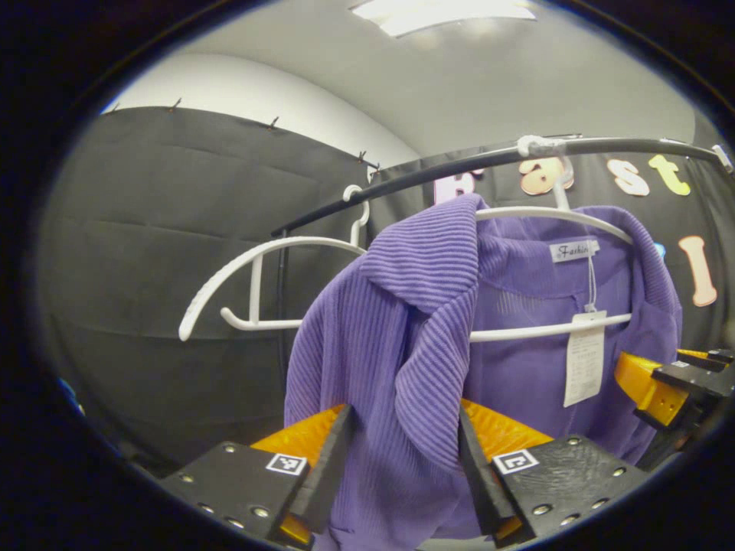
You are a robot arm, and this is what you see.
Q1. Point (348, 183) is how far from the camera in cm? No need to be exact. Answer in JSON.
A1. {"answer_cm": 130}

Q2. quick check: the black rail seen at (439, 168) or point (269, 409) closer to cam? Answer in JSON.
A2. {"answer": "black rail seen at (439, 168)"}

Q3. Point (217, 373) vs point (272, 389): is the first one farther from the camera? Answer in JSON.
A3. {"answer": false}

